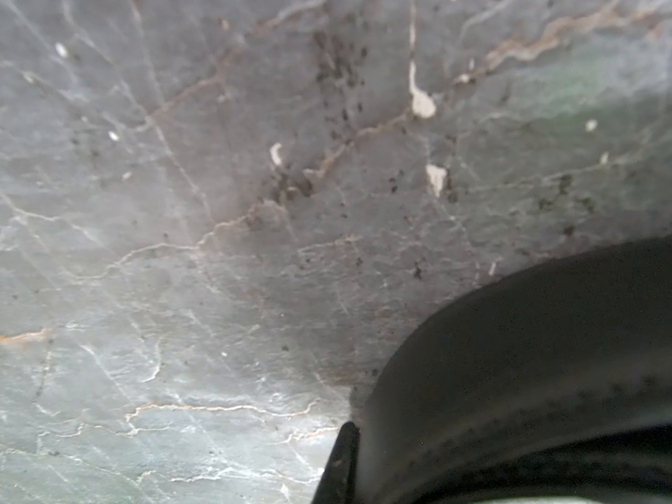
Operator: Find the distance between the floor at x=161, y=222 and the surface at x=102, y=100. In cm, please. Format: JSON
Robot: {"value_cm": 2.4}
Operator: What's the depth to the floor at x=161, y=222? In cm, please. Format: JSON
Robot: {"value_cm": 8.3}
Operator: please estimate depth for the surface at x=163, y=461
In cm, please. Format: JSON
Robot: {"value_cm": 13.3}
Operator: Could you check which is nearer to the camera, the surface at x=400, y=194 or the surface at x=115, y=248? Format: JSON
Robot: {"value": "surface at x=400, y=194"}
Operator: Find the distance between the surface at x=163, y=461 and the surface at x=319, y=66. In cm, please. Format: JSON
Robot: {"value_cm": 13.5}
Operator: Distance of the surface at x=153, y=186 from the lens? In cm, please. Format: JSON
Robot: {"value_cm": 7.9}
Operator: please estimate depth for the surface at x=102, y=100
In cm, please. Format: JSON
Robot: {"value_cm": 7.3}
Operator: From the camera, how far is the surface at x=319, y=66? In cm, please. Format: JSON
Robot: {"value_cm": 5.9}
